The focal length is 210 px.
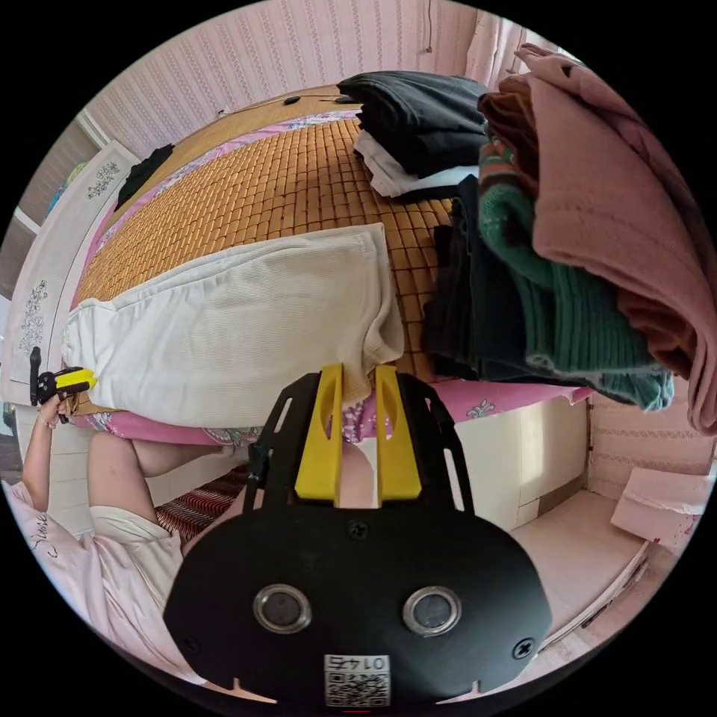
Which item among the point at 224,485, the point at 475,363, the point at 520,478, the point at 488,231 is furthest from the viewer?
the point at 520,478

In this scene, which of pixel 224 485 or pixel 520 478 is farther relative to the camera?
pixel 520 478

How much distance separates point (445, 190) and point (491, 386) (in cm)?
31.1

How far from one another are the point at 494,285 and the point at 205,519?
0.58m

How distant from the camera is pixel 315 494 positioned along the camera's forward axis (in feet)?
0.19

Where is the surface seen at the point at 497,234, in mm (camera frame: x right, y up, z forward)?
(89, 85, 102)

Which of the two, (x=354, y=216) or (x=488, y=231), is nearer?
(x=488, y=231)

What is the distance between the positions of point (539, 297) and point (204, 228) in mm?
534

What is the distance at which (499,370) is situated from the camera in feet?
0.49

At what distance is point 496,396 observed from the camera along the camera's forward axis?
0.791ft

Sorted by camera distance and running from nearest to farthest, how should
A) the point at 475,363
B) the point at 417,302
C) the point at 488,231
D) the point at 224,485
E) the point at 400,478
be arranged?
the point at 400,478 < the point at 488,231 < the point at 475,363 < the point at 417,302 < the point at 224,485

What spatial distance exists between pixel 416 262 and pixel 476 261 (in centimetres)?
12.7

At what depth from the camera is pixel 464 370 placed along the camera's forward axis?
0.688 ft

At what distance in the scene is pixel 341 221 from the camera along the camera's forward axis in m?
0.27

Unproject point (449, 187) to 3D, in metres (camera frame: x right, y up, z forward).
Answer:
(0.142, 0.286, 0.245)

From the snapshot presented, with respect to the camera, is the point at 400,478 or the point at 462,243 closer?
the point at 400,478

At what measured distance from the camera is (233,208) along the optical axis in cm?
29.9

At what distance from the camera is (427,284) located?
0.810 ft

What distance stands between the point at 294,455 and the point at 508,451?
963 mm

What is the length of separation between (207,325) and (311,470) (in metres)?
0.24

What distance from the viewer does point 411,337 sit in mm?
240

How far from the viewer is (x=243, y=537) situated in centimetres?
3.9

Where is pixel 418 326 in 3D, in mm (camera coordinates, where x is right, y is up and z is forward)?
(69, 47, 241)
